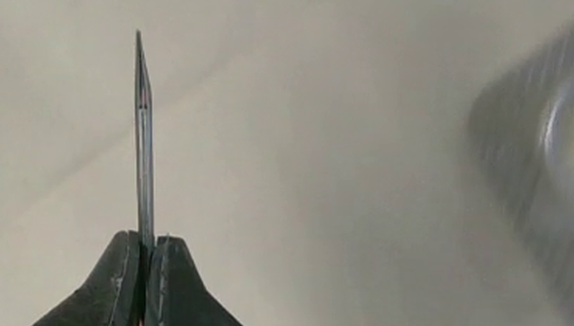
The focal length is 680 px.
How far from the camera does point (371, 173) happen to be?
1.120 ft

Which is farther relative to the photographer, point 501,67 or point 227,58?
point 501,67

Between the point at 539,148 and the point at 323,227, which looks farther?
the point at 323,227

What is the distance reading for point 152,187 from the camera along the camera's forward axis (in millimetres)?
305

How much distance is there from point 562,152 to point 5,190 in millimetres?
265

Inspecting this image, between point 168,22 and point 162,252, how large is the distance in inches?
7.82

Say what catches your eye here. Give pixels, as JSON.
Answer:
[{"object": "thin pointed steel instrument", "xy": [141, 126]}]

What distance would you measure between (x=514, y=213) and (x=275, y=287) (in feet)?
0.419

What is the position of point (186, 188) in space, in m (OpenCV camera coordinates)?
(-0.048, 0.012, 0.313)

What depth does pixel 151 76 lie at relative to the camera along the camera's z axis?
11.93 inches

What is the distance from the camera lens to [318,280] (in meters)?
0.338

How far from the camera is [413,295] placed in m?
0.355

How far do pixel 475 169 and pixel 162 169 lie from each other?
0.159 meters

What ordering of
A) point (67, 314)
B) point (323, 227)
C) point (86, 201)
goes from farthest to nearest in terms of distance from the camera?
point (323, 227) → point (86, 201) → point (67, 314)

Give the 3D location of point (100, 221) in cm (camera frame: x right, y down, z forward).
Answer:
(-8.7, 2.7, 30.2)

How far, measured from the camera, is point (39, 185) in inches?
11.47

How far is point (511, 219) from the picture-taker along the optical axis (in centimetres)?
36.6

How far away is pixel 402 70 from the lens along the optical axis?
0.342 metres
